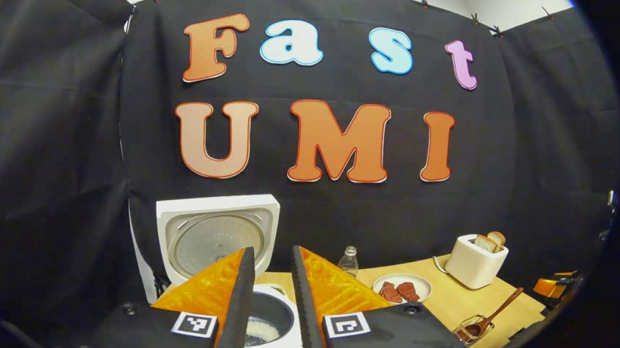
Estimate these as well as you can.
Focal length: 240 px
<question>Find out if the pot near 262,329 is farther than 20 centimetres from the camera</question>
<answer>Yep.</answer>
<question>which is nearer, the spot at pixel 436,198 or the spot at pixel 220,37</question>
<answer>The spot at pixel 220,37.</answer>
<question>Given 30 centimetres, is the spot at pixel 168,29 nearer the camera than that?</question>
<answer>Nope.</answer>
